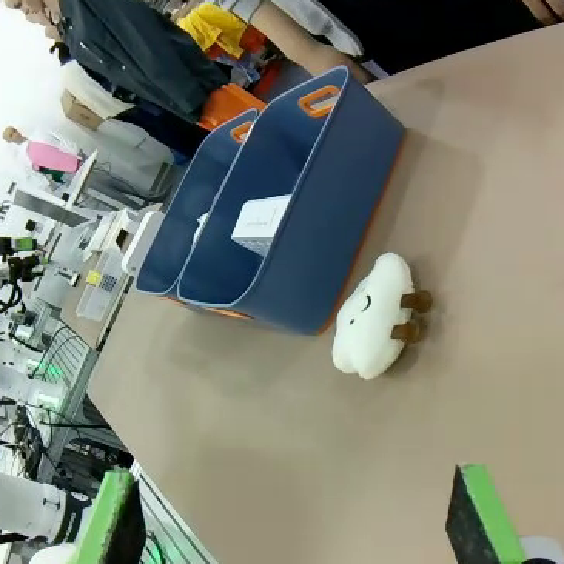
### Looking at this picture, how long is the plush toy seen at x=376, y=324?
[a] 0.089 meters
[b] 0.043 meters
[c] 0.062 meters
[a]

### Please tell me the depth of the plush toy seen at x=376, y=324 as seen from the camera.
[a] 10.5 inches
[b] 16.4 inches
[b]

